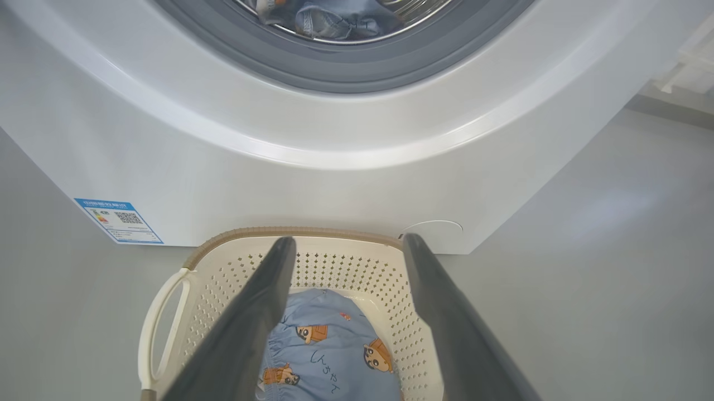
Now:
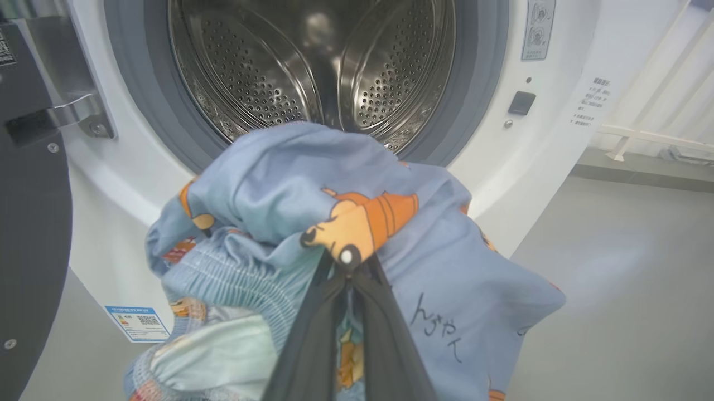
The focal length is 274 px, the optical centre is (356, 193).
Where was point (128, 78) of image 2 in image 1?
out of view
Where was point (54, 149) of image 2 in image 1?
out of view
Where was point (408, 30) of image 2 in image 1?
out of view
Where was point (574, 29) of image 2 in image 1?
out of view
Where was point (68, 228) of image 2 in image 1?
out of view
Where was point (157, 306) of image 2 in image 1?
[135, 202]
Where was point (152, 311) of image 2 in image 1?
[130, 206]
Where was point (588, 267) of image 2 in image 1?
[615, 200]
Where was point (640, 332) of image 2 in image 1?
[659, 269]
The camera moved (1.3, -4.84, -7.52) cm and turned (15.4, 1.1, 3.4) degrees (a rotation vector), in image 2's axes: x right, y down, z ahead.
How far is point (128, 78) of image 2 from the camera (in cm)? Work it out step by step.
Match in image 1: out of view, so can't triangulate
Depth by eye ≈ 21.7 cm
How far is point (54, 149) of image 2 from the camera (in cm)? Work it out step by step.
Match in image 1: out of view, so can't triangulate
Depth by eye ≈ 19.5 cm
